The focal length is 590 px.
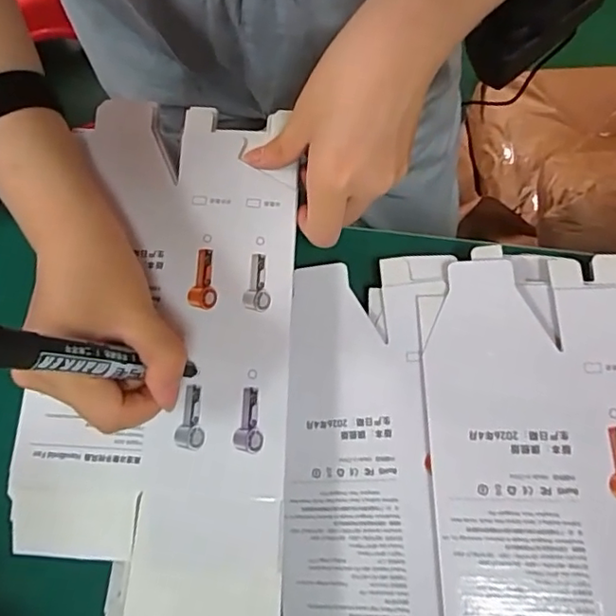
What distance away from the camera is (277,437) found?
308mm

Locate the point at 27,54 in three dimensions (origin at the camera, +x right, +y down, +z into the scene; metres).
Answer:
(-0.156, -0.141, 0.301)

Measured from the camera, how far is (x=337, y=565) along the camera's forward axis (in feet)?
1.060

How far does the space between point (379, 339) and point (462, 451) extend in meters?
0.071

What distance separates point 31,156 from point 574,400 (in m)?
0.295

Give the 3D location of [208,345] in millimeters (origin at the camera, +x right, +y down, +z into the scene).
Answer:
(-54, 19, 314)

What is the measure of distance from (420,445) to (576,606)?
9.2 cm

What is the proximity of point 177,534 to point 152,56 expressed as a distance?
343 mm

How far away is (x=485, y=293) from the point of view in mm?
326

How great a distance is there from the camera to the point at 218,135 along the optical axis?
13.13 inches

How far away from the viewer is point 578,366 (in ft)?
1.027

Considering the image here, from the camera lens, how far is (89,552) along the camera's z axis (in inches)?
11.63

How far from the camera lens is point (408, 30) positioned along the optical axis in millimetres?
258

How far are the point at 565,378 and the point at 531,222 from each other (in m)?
0.735

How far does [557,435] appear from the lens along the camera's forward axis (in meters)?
0.307

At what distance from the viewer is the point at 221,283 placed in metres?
0.319

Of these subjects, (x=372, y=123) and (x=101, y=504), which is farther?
(x=101, y=504)

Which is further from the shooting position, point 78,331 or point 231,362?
point 231,362

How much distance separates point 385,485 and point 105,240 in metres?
0.191

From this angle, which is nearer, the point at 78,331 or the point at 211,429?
the point at 78,331

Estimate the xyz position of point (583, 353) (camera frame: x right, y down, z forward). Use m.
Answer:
(0.140, 0.021, 0.314)
